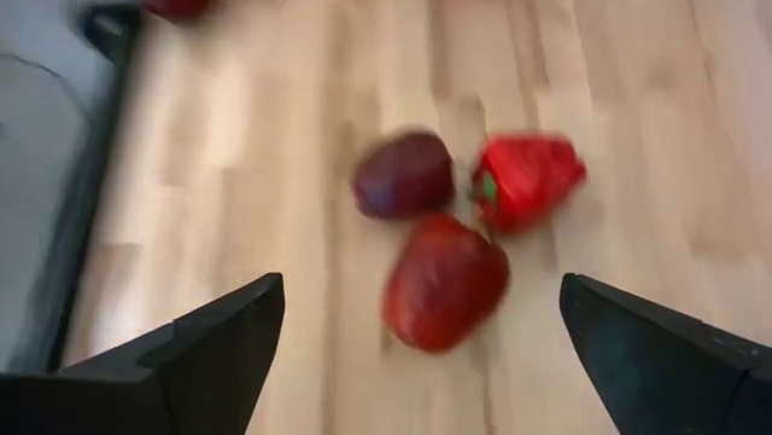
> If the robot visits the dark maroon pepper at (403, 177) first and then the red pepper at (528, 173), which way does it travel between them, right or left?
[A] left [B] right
B
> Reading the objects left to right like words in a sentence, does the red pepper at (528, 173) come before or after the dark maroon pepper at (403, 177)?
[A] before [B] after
B
